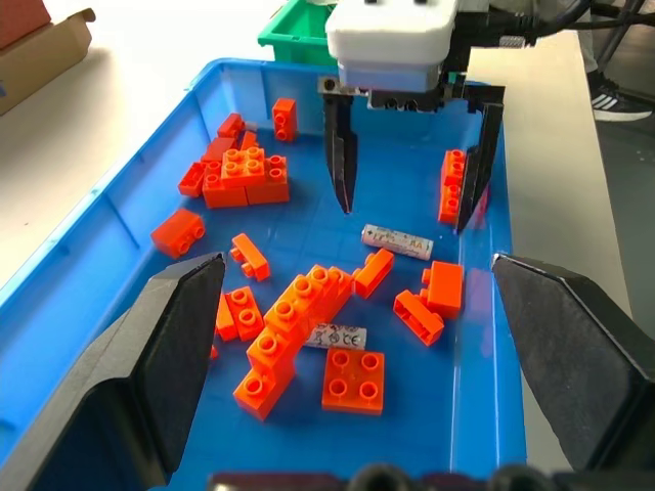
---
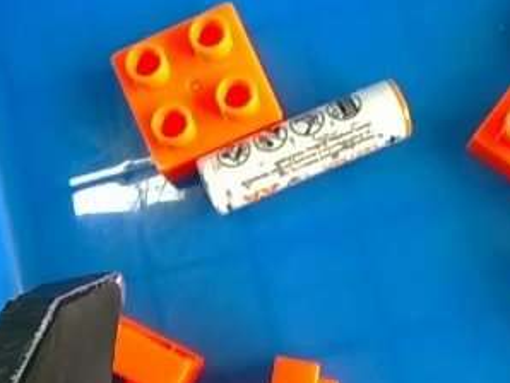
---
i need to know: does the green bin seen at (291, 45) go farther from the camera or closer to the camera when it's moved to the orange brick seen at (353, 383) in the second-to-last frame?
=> Closer.
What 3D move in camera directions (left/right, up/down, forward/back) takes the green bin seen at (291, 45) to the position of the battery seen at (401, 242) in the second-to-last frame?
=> Right 7.6 centimetres, then down 16.1 centimetres, then back 6.4 centimetres.
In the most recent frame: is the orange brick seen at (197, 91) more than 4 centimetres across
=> No.
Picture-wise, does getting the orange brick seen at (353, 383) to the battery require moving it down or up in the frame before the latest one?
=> Up.
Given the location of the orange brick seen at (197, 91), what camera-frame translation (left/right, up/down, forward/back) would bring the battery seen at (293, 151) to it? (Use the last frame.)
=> Left 2.1 centimetres, then up 1.4 centimetres, then forward 0.3 centimetres.
